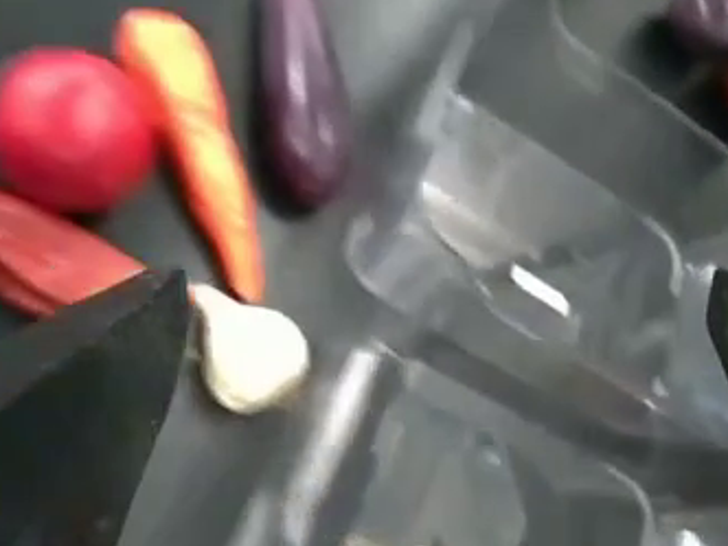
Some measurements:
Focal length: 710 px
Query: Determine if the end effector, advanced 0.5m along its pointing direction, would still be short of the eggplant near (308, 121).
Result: no
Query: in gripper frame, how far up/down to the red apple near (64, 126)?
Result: 2.2cm down
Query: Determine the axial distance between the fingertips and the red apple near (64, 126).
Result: 18.0cm
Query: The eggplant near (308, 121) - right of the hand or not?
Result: no
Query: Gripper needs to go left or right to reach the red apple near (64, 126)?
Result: left
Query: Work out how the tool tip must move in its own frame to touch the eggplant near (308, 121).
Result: 5.5cm left, 4.2cm down and 25.7cm forward
